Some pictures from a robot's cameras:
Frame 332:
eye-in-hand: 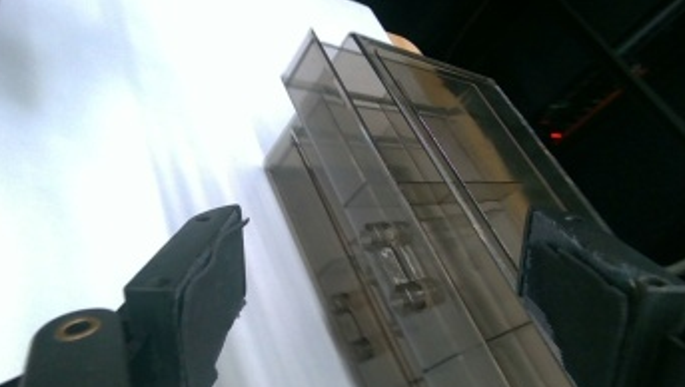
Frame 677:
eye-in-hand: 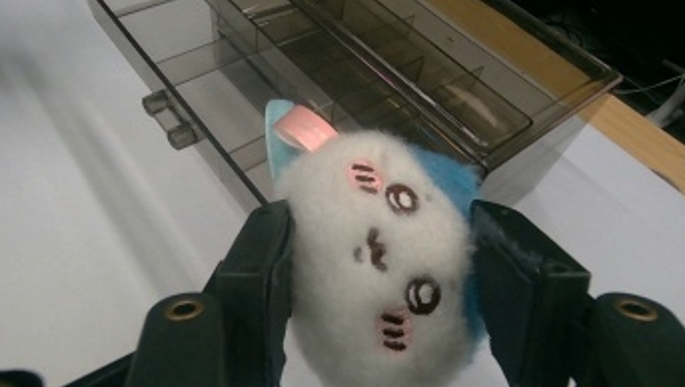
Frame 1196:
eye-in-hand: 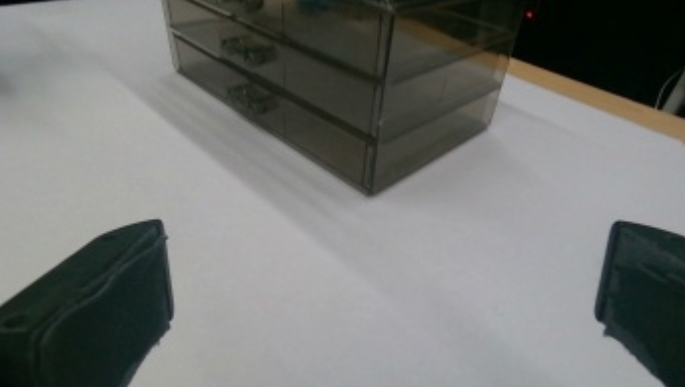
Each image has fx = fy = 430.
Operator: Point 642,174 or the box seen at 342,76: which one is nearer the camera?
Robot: the box seen at 342,76
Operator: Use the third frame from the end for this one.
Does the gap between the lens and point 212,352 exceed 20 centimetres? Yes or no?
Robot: no
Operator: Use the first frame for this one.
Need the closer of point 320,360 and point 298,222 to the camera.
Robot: point 320,360
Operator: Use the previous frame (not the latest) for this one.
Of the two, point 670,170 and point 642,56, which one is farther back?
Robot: point 642,56
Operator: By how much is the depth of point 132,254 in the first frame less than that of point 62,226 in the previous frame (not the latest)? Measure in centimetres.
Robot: 5.4 centimetres
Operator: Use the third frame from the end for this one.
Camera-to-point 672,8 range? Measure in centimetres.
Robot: around 156.4 centimetres
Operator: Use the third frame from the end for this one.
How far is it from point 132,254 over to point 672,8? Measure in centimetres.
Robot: around 199.8 centimetres
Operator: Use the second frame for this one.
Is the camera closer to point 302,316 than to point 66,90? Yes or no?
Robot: yes
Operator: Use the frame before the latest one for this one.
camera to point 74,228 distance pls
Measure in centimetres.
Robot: around 25.1 centimetres
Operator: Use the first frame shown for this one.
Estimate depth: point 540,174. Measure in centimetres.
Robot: around 26.8 centimetres
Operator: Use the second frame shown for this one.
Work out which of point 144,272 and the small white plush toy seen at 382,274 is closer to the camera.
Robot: the small white plush toy seen at 382,274
